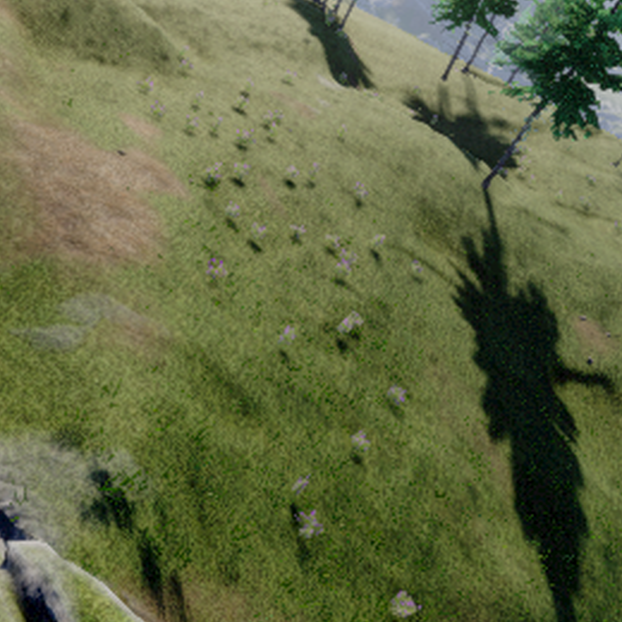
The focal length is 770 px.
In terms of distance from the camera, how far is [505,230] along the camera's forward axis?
38.1 meters

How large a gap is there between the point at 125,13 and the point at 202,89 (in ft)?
17.4

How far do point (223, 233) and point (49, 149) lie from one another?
6.42 m

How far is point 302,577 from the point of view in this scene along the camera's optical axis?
18361 mm

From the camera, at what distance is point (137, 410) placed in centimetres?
1643

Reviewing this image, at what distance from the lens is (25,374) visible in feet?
53.2

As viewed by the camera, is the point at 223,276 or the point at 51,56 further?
the point at 51,56

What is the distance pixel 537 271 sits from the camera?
37.1m

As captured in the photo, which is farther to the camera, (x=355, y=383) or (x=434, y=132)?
(x=434, y=132)

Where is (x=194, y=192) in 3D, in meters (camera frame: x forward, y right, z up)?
(26.08, -4.11, 4.16)

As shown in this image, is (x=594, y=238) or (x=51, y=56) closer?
(x=51, y=56)

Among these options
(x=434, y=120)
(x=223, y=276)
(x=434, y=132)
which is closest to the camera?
(x=223, y=276)

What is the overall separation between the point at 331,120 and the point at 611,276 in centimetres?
1486

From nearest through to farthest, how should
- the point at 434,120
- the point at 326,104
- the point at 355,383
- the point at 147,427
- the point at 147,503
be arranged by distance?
the point at 147,503 → the point at 147,427 → the point at 355,383 → the point at 326,104 → the point at 434,120

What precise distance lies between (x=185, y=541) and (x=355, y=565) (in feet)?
19.8

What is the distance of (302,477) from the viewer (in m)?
20.1

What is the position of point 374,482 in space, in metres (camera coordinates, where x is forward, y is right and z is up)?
(22.68, 1.56, -4.73)

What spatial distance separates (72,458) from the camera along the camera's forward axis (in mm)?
14537

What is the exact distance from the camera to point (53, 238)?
20.0 meters

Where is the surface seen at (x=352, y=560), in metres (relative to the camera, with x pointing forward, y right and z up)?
(20.29, 0.85, -6.22)

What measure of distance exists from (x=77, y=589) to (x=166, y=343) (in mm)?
12568

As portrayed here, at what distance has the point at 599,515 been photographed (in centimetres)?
2817

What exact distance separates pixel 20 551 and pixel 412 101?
4675cm
